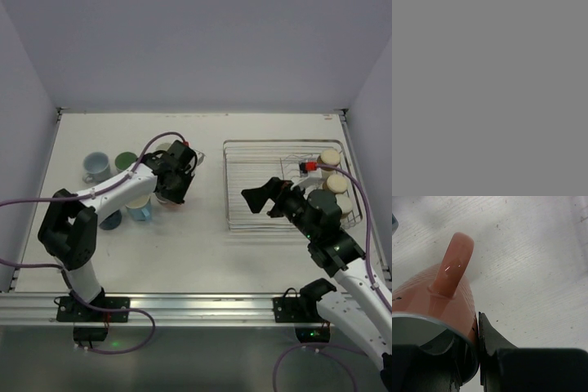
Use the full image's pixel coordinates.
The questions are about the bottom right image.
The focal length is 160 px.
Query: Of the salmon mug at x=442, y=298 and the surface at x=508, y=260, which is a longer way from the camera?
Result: the surface at x=508, y=260
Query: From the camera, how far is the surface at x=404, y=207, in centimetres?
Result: 17.1 cm
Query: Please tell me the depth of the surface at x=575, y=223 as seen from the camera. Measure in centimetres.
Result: 19.5 cm
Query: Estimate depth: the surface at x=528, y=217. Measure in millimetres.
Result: 188 mm
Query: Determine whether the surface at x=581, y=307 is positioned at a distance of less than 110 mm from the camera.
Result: nope
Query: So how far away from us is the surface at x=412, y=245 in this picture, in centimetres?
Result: 18.9 cm
